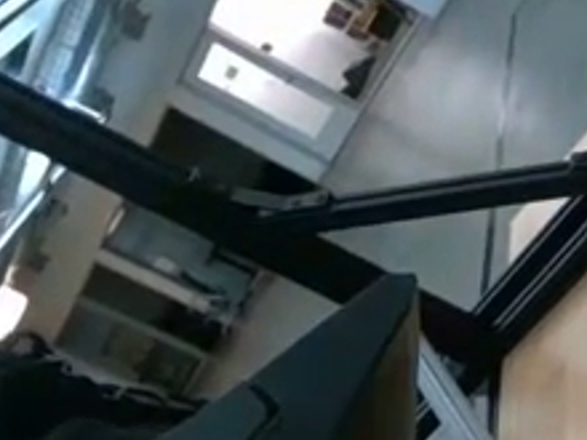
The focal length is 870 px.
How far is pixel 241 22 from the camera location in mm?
4833

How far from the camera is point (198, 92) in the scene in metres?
4.927

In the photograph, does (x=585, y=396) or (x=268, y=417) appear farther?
(x=585, y=396)

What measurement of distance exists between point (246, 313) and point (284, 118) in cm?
109.3

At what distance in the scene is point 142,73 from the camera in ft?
16.377

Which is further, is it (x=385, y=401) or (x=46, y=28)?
(x=46, y=28)

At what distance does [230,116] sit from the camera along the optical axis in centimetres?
492.2

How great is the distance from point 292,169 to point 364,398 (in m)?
4.839

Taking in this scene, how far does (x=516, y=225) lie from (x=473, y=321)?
15.9cm

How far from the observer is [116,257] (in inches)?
184.78

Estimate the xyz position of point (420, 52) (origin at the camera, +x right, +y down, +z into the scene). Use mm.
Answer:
(689, -908, 4578)

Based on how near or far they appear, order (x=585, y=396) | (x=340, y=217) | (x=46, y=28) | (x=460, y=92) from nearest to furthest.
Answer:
(x=585, y=396) < (x=340, y=217) < (x=460, y=92) < (x=46, y=28)

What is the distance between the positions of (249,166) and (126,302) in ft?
3.163

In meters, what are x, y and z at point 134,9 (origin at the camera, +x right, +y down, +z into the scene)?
(-0.851, -1.169, 4.928)

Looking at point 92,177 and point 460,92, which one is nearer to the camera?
point 92,177

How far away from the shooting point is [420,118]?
15.146 ft

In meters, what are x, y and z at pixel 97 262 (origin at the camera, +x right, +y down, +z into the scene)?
(-0.971, 0.210, 4.710)

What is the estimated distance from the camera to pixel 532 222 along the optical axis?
30.86 inches

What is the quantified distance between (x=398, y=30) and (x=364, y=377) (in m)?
4.835

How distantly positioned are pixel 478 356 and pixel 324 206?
0.615 feet

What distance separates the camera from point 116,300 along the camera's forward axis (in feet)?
15.547

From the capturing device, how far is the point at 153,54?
496.4 cm

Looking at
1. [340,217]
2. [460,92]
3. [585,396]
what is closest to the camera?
[585,396]
